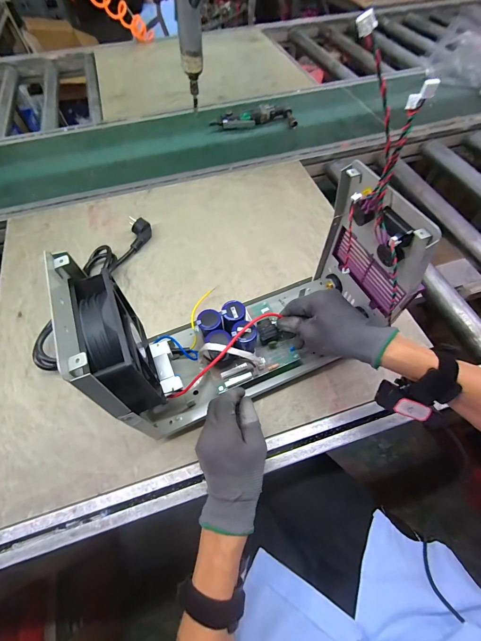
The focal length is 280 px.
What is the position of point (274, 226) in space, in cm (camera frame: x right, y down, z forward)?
(7.5, -20.5, 62.1)

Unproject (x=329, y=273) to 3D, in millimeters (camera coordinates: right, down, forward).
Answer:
(152, -82, 488)

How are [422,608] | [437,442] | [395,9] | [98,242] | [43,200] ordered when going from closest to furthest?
[422,608] → [98,242] → [43,200] → [437,442] → [395,9]

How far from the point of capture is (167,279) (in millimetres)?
536

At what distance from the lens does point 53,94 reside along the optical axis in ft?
3.452

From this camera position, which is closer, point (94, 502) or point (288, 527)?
point (94, 502)

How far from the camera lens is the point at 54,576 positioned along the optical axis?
629 mm

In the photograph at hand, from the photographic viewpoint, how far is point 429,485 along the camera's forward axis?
3.290 ft

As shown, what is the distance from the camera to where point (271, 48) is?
3.835 feet

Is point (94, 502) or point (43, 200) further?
point (43, 200)

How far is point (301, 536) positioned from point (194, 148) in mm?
903

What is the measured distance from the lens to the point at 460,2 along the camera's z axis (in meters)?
1.445

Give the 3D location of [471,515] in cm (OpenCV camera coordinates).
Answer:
(76.6, 64.8, 94.1)

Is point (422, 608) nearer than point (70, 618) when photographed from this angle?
Yes

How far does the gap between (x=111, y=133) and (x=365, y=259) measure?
0.819m

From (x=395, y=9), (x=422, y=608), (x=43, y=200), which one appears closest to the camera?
(x=422, y=608)

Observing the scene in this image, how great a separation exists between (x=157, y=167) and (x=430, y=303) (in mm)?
742

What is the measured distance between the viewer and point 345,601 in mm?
362

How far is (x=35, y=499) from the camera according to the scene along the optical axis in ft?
1.212

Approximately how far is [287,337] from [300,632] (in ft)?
1.228

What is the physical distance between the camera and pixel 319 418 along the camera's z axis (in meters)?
0.413

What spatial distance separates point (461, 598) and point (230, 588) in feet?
1.033

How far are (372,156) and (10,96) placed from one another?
4.197ft
